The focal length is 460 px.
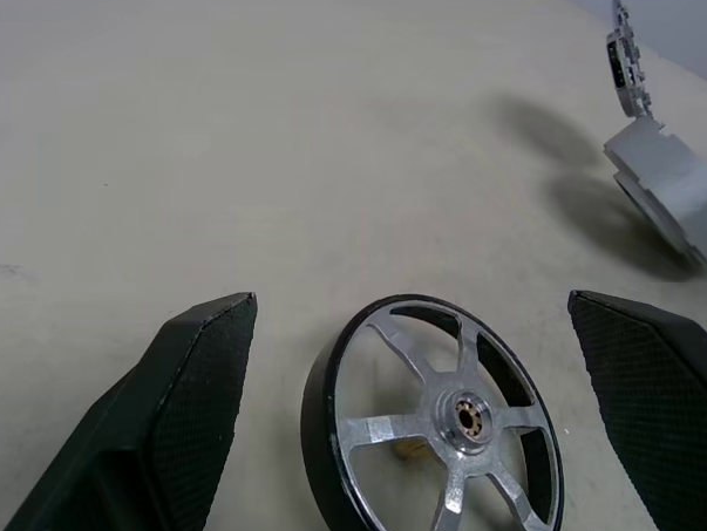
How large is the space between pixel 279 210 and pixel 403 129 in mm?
109

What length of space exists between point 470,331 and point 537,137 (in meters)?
0.211

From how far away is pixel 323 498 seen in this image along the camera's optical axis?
88 mm

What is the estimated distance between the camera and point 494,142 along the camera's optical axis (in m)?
0.272

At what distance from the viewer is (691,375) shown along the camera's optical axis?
6.5 centimetres

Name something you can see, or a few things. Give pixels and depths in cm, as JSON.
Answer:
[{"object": "spoked rotor", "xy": [439, 422], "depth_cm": 10.6}]

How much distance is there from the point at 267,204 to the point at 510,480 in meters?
0.122

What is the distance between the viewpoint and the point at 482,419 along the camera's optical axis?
0.110m

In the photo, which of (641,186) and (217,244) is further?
(641,186)

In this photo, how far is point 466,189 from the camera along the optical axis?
226 millimetres

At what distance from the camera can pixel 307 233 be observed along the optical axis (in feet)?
0.558

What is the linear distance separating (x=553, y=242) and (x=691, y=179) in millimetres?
66

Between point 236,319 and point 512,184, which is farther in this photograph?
point 512,184

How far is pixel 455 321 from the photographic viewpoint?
0.129 m

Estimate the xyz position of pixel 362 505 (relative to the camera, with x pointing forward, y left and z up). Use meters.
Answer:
(0.085, -0.002, -0.045)

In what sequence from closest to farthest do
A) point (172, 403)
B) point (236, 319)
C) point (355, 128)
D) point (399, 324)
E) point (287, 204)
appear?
point (172, 403) → point (236, 319) → point (399, 324) → point (287, 204) → point (355, 128)

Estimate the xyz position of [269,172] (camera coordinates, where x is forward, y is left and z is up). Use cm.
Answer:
(18.8, 3.4, 3.8)

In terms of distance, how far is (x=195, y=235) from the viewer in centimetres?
15.6
